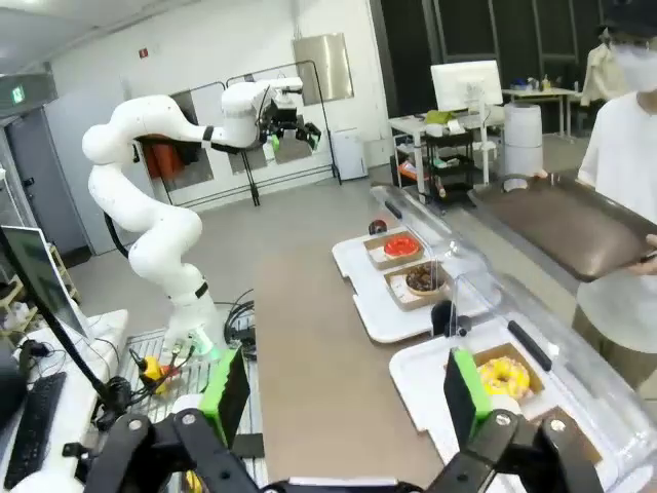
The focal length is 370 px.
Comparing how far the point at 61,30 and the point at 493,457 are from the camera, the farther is the point at 61,30.
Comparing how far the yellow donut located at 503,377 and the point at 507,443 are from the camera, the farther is the yellow donut located at 503,377.
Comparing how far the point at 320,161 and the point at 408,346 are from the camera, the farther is the point at 320,161.
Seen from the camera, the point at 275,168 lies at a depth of 14.3 feet.
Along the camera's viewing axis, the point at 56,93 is 10.0 feet out.
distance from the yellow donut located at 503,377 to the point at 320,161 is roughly 13.6 feet
